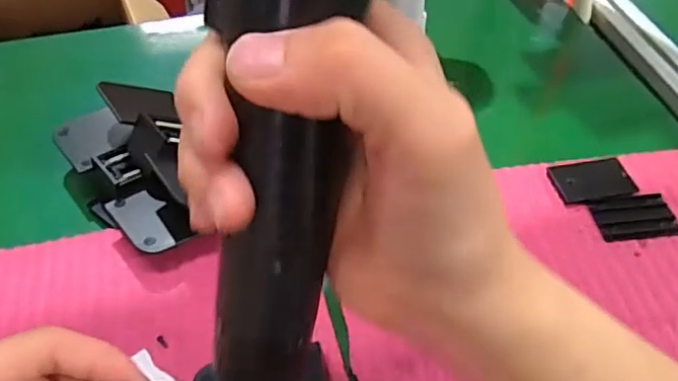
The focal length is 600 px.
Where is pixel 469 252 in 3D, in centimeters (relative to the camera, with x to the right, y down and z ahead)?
(3.4, 1.6, 15.5)

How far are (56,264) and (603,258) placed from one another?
1.201ft

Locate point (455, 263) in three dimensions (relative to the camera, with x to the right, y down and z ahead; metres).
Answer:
(0.030, 0.019, 0.157)

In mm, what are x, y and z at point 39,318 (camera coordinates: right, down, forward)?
(-189, 81, 380)

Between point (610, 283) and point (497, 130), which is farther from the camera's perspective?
point (497, 130)

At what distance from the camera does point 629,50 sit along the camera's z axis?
22.72 inches

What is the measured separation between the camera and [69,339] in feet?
0.756

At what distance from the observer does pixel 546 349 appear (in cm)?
17.5

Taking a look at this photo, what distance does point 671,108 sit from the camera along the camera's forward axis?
0.524 metres

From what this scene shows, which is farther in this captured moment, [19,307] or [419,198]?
[19,307]

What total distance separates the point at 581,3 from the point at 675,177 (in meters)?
0.250

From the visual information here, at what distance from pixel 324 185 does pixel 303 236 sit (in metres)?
0.017

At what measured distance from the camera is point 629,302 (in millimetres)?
378

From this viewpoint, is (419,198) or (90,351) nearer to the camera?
(419,198)

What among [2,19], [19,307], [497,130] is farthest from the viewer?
[2,19]

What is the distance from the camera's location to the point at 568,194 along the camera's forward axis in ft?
1.426

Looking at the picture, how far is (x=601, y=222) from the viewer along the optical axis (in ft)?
1.377

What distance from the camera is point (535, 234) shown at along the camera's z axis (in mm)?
415

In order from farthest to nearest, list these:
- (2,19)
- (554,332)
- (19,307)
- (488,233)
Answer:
(2,19) > (19,307) > (554,332) > (488,233)

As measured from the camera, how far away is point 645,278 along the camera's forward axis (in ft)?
1.281

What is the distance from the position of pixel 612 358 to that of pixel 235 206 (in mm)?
124

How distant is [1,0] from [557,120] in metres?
1.086

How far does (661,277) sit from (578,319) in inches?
9.90
